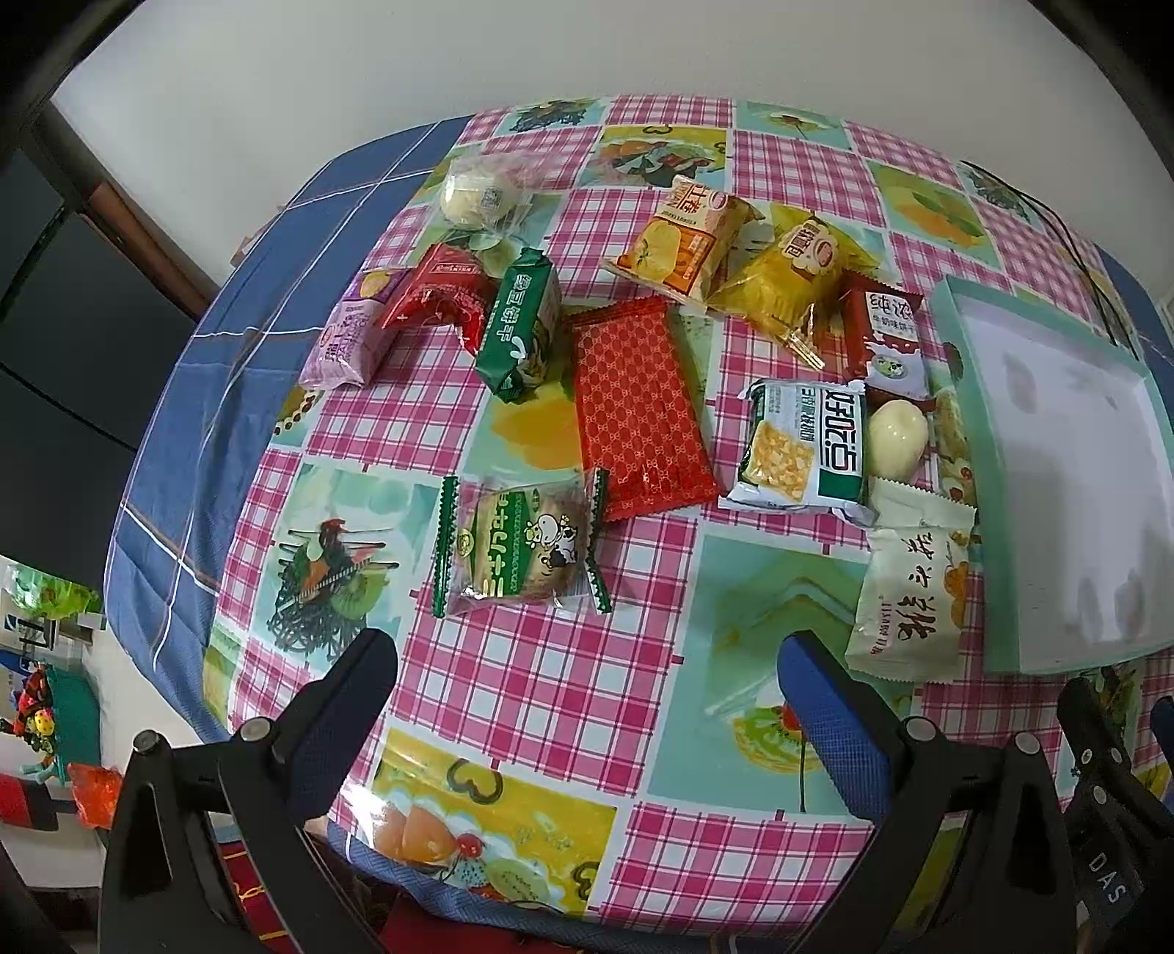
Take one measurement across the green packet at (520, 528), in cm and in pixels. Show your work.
Real size ≈ 4.9 cm
Edge pixels: (519, 487), (522, 602)
Size in pixels = √((522 − 519)² + (602 − 487)²) = 115 px
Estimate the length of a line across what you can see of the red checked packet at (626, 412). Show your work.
Real size ≈ 5.4 cm
Edge pixels: (579, 426), (687, 395)
Size in pixels = √((687 − 579)² + (426 − 395)²) = 112 px
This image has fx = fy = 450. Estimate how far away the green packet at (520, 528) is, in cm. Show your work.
Distance = focal length × real size ÷ size in pixels = 450 × 4.9 ÷ 115 = 19.2 cm
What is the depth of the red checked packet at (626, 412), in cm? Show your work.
Distance = focal length × real size ÷ size in pixels = 450 × 5.4 ÷ 112 = 21.7 cm
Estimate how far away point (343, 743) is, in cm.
7.3
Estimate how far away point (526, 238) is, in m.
0.282
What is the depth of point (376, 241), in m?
0.322
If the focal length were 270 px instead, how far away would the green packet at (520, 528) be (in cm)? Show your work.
Distance = focal length × real size ÷ size in pixels = 270 × 4.9 ÷ 115 = 11.5 cm
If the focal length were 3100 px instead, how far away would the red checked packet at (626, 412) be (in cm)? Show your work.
Distance = focal length × real size ÷ size in pixels = 3100 × 5.4 ÷ 112 = 149.5 cm
